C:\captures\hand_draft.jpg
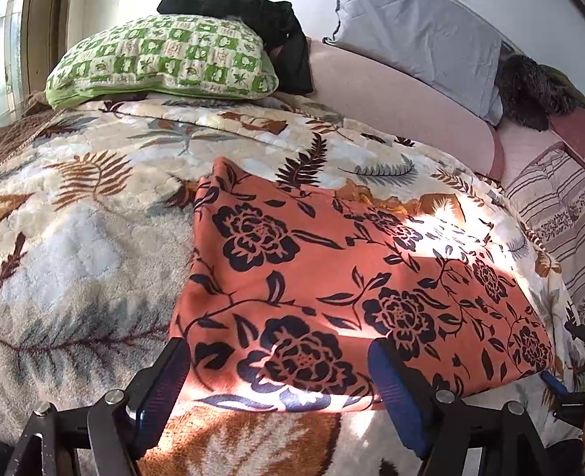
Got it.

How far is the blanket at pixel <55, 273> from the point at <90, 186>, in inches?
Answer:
The straight-line distance between the blanket at pixel <55, 273> and the point at <90, 186> is 5.4 inches.
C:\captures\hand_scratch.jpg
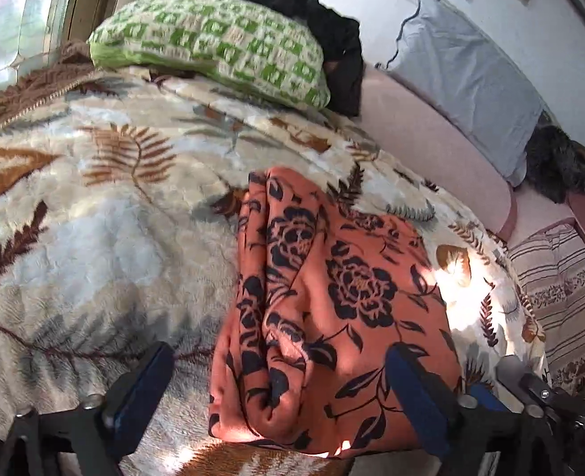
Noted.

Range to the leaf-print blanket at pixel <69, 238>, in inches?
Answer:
The leaf-print blanket at pixel <69, 238> appears at a camera distance of 6.5 inches.
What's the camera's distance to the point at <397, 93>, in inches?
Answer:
From the viewpoint of this photo, the point at <397, 93> is 24.2 inches away.
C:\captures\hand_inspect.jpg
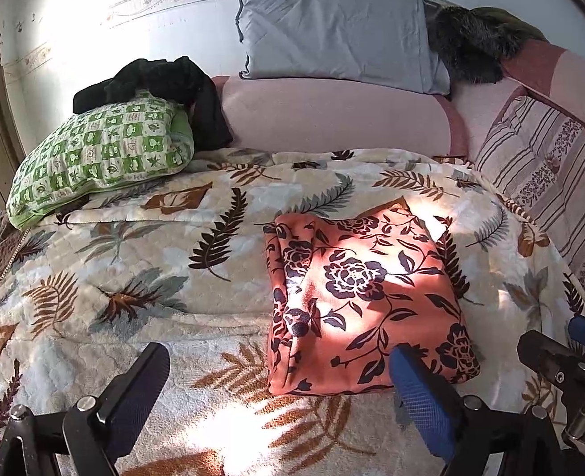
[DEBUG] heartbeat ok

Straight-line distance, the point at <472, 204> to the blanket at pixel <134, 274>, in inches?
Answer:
As the crow flies, the point at <472, 204> to the blanket at pixel <134, 274> is 26.9 inches.
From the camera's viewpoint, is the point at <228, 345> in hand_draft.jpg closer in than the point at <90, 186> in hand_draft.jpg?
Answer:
yes
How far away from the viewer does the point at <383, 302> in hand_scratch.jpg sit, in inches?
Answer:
Judging by eye, the point at <383, 302> in hand_scratch.jpg is 8.9 inches from the camera.
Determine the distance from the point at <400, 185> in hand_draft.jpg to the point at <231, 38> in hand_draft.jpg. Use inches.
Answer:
The real-world distance between the point at <400, 185> in hand_draft.jpg and the point at <231, 38> in hand_draft.jpg is approximately 17.5 inches.
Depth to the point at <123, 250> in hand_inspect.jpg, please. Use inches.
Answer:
Seen from the camera, the point at <123, 250> in hand_inspect.jpg lies at a depth of 15.8 inches.
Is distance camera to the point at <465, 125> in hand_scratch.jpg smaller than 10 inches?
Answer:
no
